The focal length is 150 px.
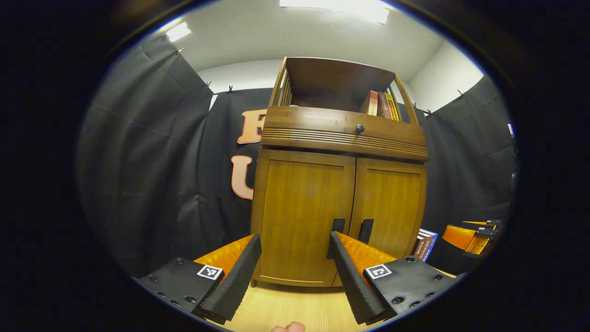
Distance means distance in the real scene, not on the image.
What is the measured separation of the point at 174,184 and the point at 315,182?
0.820 m

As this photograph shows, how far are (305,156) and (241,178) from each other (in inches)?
26.15

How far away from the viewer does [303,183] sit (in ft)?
1.301

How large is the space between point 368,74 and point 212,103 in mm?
1256

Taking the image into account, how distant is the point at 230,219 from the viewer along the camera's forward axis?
0.944 meters

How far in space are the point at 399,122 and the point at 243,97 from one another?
3.838 feet

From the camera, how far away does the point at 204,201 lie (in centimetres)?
88.6

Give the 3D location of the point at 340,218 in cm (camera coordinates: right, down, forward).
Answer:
(12.2, 15.2, 35.6)

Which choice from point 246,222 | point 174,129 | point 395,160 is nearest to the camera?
point 395,160

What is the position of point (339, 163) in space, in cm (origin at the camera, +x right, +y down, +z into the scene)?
(12.6, -1.3, 39.6)

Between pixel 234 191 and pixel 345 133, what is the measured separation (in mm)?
824

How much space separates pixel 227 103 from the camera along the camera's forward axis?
1.080m

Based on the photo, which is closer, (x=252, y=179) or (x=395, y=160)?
(x=395, y=160)

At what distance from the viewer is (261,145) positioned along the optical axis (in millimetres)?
423

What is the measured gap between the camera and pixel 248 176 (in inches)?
36.60

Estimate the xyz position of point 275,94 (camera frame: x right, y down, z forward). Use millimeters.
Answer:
(-71, -319, 502)

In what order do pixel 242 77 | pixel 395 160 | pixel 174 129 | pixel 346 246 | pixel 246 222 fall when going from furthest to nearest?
1. pixel 242 77
2. pixel 246 222
3. pixel 174 129
4. pixel 395 160
5. pixel 346 246

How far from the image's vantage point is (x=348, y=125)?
40.6cm

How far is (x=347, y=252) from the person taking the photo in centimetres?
10.0

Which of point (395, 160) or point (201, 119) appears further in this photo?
point (201, 119)

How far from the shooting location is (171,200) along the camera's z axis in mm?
625

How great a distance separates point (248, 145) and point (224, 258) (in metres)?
0.953

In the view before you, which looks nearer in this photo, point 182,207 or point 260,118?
point 182,207
